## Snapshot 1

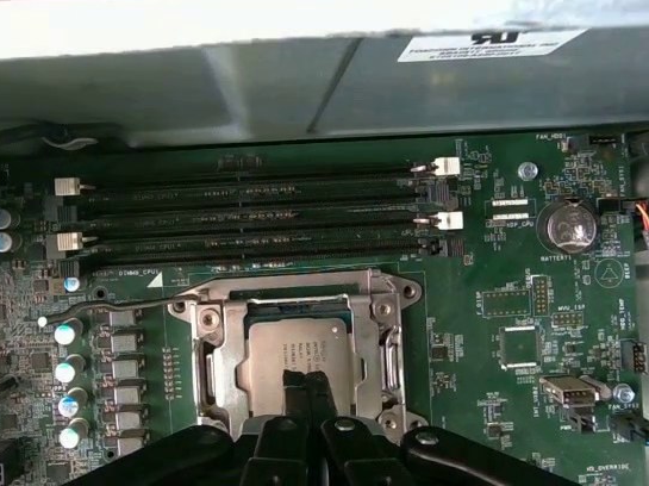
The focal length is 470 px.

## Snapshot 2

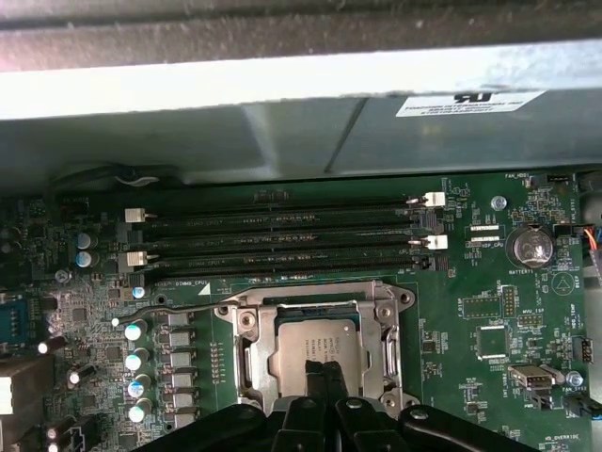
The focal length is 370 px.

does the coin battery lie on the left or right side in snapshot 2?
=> Right.
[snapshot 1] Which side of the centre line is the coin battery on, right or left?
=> Right.
